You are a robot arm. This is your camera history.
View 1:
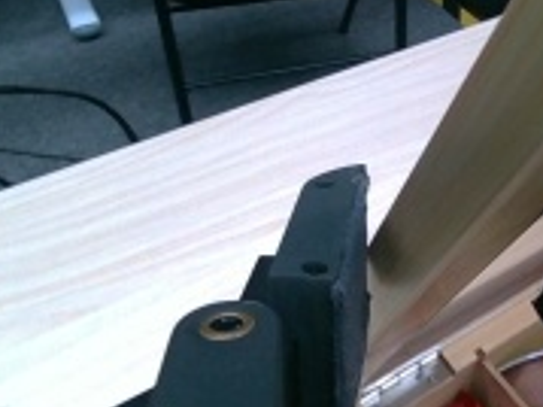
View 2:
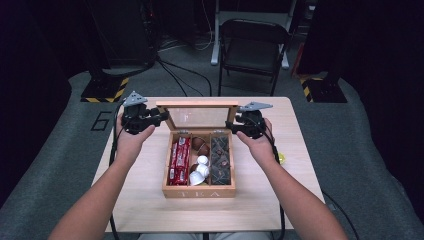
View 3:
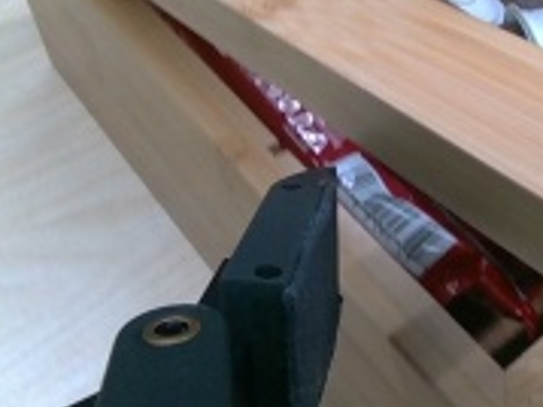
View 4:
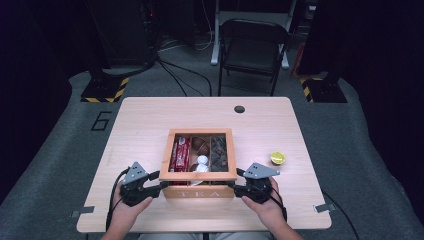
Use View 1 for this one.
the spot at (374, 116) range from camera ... 47.8 centimetres
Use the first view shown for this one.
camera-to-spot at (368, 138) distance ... 46.2 centimetres
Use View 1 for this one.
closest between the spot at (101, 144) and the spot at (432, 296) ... The spot at (432, 296)
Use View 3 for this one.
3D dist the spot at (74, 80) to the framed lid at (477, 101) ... 20.5 centimetres
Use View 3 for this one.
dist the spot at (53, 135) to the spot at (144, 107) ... 8.2 centimetres
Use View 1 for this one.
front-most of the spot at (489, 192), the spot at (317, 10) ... The spot at (489, 192)
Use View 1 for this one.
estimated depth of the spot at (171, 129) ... 144.9 centimetres
